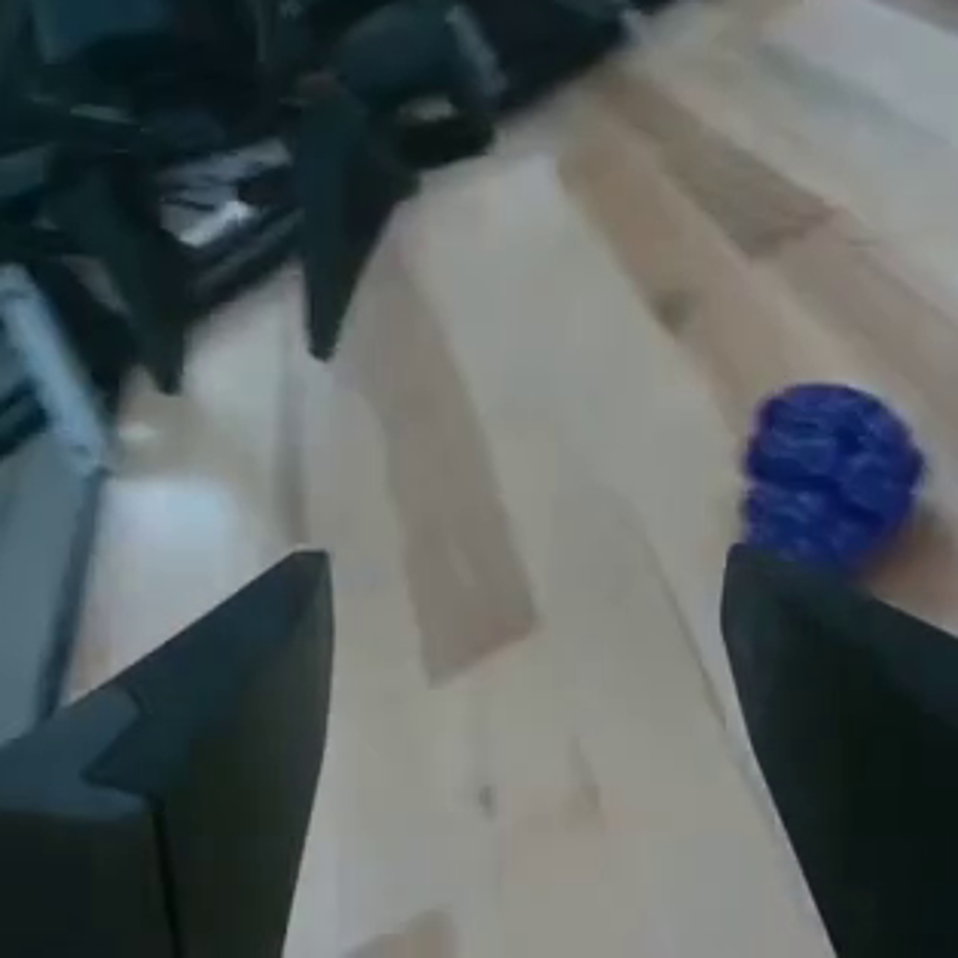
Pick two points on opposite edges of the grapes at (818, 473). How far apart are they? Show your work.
Real size: about 4.5 cm
Edge pixels: (746, 448), (913, 507)
Size in pixels = sqrt((913 - 746)^2 + (507 - 448)^2) = 177 px
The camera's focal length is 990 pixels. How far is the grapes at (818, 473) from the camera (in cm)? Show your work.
Distance = focal length * real size / size in pixels = 990 * 4.5 / 177 = 25.2 cm
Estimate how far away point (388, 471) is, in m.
0.45
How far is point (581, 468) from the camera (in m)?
0.38
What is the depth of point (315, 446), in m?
0.49
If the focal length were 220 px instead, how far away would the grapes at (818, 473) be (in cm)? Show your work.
Distance = focal length * real size / size in pixels = 220 * 4.5 / 177 = 5.6 cm
